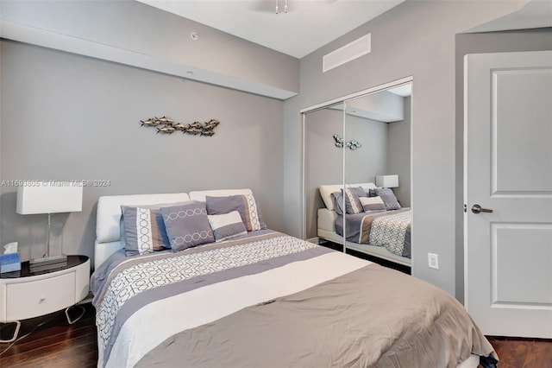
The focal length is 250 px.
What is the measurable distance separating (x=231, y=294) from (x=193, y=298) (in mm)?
187

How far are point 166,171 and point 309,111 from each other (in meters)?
1.93

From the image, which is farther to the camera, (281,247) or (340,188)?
(340,188)

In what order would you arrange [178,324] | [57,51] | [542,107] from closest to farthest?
1. [178,324]
2. [542,107]
3. [57,51]

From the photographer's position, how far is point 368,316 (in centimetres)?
108

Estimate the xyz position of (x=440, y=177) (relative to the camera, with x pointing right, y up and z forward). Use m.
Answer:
(1.34, 0.05, 2.06)

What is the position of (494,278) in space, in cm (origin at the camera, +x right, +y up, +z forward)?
(166, -72, 191)

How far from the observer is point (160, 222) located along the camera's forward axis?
215 centimetres

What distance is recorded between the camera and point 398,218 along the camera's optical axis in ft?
7.87

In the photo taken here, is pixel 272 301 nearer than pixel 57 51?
Yes

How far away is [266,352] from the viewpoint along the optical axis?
0.87 metres

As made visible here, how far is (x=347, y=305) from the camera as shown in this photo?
3.81ft

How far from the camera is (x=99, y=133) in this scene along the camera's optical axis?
2.38 m

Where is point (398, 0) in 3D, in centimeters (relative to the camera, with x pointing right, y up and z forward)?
(109, 163, 223)

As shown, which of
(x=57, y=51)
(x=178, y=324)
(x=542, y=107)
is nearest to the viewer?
(x=178, y=324)

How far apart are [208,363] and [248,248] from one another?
1.25 m

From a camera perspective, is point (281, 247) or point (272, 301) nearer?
point (272, 301)

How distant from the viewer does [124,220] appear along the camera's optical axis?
2102 mm

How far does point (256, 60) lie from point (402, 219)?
238cm

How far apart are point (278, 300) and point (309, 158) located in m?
2.43

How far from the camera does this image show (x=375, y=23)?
8.14 feet

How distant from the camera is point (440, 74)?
80.4 inches

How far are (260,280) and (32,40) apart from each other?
2604mm
